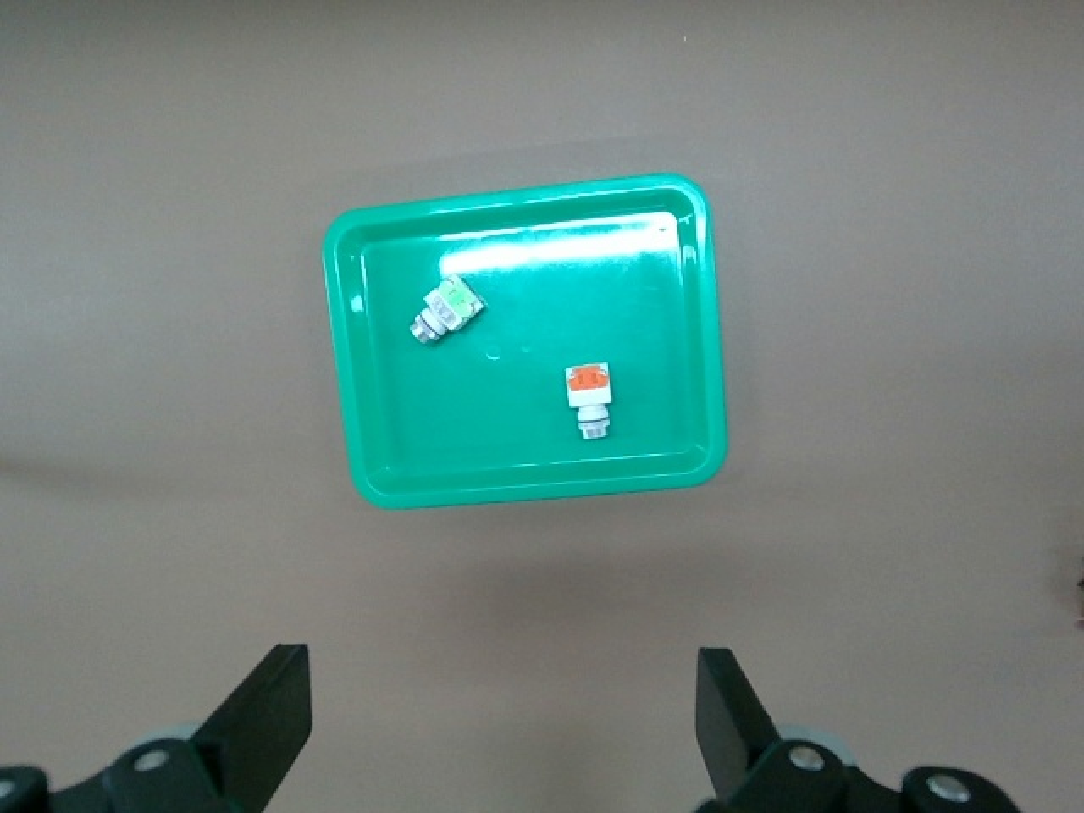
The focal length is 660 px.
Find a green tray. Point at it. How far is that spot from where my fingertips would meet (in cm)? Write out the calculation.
Where the fingertips would meet: pixel (506, 662), depth ≈ 16.4 cm
Green tray: pixel (588, 271), depth ≈ 57.7 cm
Forward = object depth − fingertip depth = 57.7 − 16.4 = 41.3 cm
Right of the fingertips ≈ 4.7 cm
Down from the fingertips ≈ -18.7 cm
Total distance = √(forward² + right² + down²) = √(41.3² + 4.7² + (-18.7)²) = 45.6 cm
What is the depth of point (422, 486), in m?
0.59
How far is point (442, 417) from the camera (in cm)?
60.1
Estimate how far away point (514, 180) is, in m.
0.57
